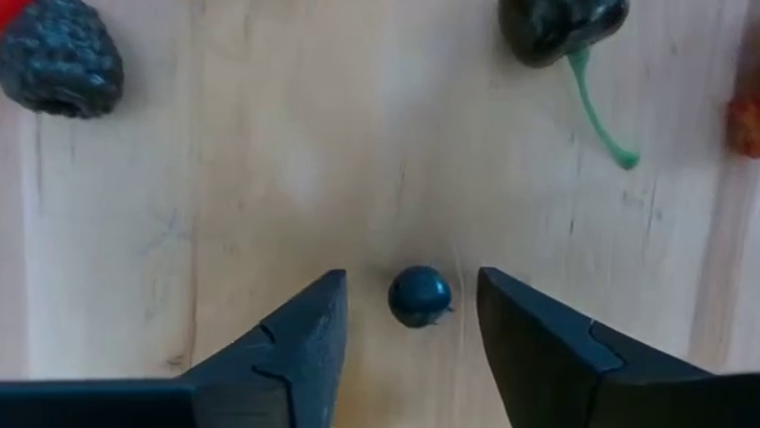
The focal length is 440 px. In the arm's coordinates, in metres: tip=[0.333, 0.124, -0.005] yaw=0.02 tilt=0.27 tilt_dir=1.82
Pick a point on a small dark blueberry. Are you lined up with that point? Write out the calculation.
Small dark blueberry: pixel (420, 297)
Where the gripper would land: (421, 292)
Error right in the picture ≈ 0.000 m
Error up in the picture ≈ 0.000 m
Picture right, in the arm's axes = (cos(yaw), sin(yaw)) = (cos(0.02), sin(0.02)) = (1.000, 0.020)
Picture up, in the arm's axes = (-sin(yaw), cos(yaw)) = (-0.020, 1.000)
Move = error right * picture right + error up * picture up = 0.000 * (1.000, 0.020) + 0.000 * (-0.020, 1.000) = (0.000, 0.000) m
New position = tip + move = (0.333, 0.124) + (0.000, 0.000) = (0.333, 0.124) m
Length of the move = sqrt(0.000^2 + 0.000^2) = 0.000 m
Lined up (within 0.02 m)? 0.000 < 0.02, so yes
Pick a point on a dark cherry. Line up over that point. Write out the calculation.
Dark cherry: pixel (562, 13)
Where the gripper would land: (421, 292)
Error right in the picture ≈ 0.027 m
Error up in the picture ≈ 0.061 m
Picture right, in the arm's axes = (cos(yaw), sin(yaw)) = (cos(0.02), sin(0.02)) = (1.000, 0.020)
Picture up, in the arm's axes = (-sin(yaw), cos(yaw)) = (-0.020, 1.000)
Move = error right * picture right + error up * picture up = 0.027 * (1.000, 0.020) + 0.061 * (-0.020, 1.000) = (0.026, 0.062) m
New position = tip + move = (0.333, 0.124) + (0.026, 0.062) = (0.359, 0.186) m
Length of the move = sqrt(0.026^2 + 0.062^2) = 0.067 m
Lined up to begin with (within 0.02 m)? 0.067 >= 0.02, so no
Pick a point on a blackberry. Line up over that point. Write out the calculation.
Blackberry: pixel (56, 55)
Where the gripper would land: (421, 292)
Error right in the picture ≈ -0.077 m
Error up in the picture ≈ 0.054 m
Picture right, in the arm's axes = (cos(yaw), sin(yaw)) = (cos(0.02), sin(0.02)) = (1.000, 0.020)
Picture up, in the arm's axes = (-sin(yaw), cos(yaw)) = (-0.020, 1.000)
Move = error right * picture right + error up * picture up = -0.077 * (1.000, 0.020) + 0.054 * (-0.020, 1.000) = (-0.078, 0.052) m
New position = tip + move = (0.333, 0.124) + (-0.078, 0.052) = (0.255, 0.176) m
Length of the move = sqrt((-0.078)^2 + 0.052^2) = 0.094 m
Lined up to begin with (within 0.02 m)? 0.094 >= 0.02, so no
